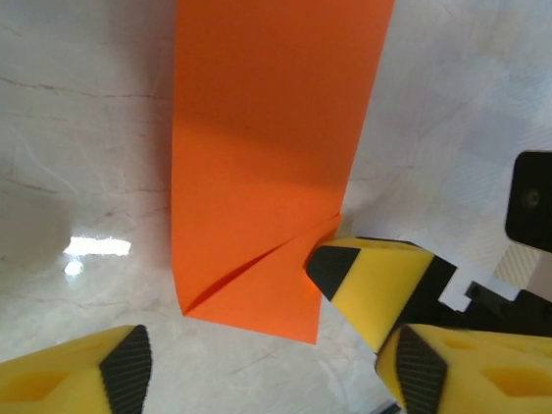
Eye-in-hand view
[INFO] depth of point x=166, y=65 (inches): 3.7
[INFO] point x=129, y=402 distance from lens (inches): 3.2
[INFO] point x=461, y=163 range from camera (inches): 10.9
